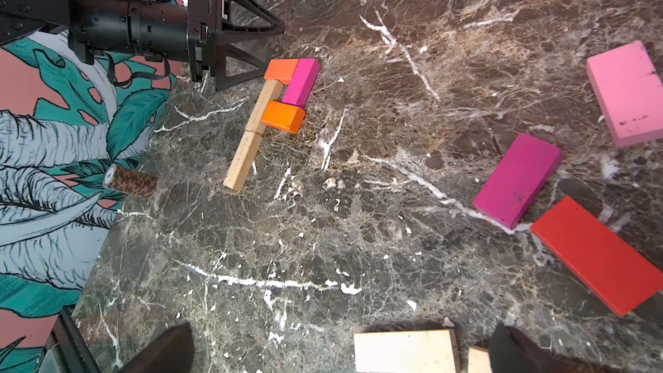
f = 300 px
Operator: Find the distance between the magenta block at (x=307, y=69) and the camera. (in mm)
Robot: Roughly 383 millimetres from the viewpoint.
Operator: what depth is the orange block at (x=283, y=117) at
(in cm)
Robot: The depth is 38.0 centimetres.
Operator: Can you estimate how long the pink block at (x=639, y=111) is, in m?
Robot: I'd say 0.062 metres.
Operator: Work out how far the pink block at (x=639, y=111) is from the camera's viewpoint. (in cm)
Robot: It's roughly 18.7 centimetres from the lens.
